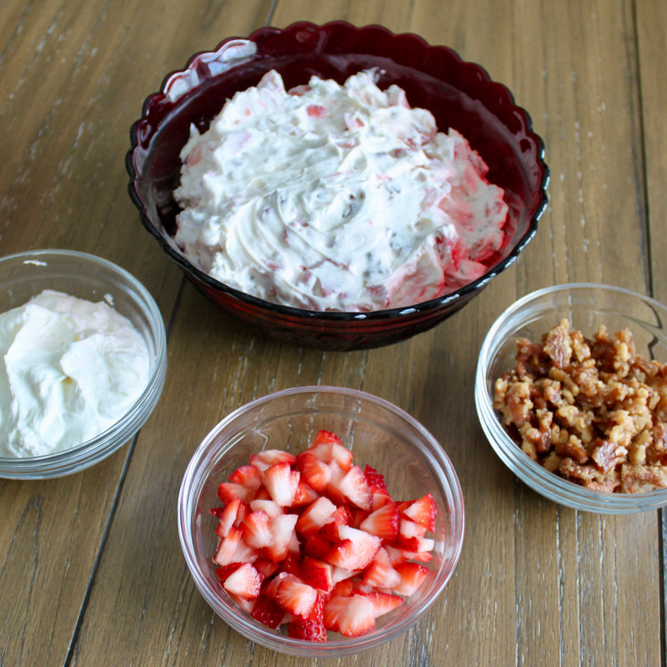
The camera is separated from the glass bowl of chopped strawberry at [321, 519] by 47.0cm.
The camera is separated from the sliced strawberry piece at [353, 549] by 45.5cm.
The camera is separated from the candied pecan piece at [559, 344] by 51.6cm.
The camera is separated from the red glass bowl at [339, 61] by 58.5cm.
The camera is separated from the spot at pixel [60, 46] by 65.6cm.
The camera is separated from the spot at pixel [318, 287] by 49.4cm.
